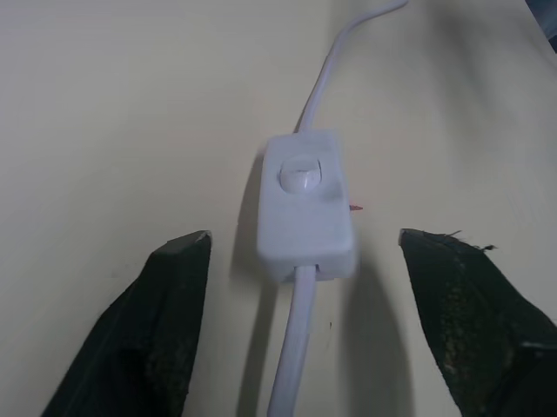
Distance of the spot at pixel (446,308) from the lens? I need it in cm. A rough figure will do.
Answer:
7 centimetres.
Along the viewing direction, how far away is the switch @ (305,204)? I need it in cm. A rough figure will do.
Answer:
10 centimetres.
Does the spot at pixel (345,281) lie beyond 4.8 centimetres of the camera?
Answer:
Yes.
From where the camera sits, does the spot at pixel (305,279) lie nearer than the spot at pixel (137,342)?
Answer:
No.
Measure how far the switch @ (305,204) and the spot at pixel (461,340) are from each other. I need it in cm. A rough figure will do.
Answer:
5 centimetres.
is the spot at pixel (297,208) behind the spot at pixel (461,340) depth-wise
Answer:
Yes.
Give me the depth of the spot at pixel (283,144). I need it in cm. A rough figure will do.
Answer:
12 centimetres.
